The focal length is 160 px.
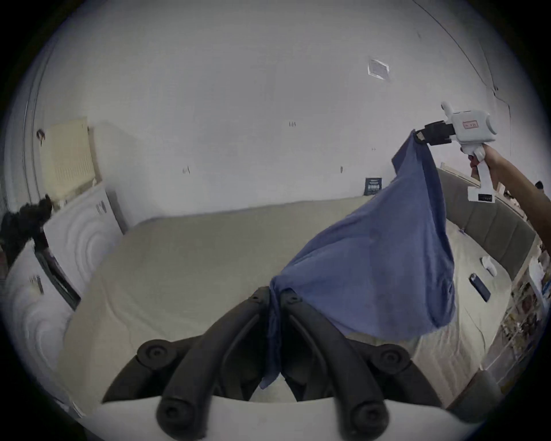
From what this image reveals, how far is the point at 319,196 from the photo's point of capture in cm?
105.8

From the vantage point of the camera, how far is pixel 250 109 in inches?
29.19

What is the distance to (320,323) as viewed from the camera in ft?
0.221

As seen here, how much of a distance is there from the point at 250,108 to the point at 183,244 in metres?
0.767

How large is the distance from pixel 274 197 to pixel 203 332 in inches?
32.60

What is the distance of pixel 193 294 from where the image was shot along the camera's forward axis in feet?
1.374

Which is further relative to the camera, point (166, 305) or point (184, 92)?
point (184, 92)

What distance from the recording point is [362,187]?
1.085 meters

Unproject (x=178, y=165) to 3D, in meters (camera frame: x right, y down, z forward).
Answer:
(-0.573, -0.327, 0.811)

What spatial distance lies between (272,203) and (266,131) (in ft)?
1.435

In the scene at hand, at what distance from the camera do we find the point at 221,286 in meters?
0.452

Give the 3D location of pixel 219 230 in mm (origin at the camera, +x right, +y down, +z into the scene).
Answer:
(-268, 44, 741)

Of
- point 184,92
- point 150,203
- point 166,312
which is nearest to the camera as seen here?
point 166,312

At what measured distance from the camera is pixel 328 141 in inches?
35.28

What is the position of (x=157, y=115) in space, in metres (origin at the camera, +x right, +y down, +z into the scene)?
(-0.674, -0.605, 0.637)

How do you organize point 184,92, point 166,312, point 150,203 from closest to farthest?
point 166,312 → point 184,92 → point 150,203

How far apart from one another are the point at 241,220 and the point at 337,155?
0.717 m

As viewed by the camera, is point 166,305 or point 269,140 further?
point 269,140

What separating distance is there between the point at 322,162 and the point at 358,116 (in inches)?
16.43

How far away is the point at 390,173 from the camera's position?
3.498 ft

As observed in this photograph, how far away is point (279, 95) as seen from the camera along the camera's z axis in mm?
723

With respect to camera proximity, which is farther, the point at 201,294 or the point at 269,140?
the point at 269,140

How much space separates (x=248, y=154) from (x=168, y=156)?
0.487m
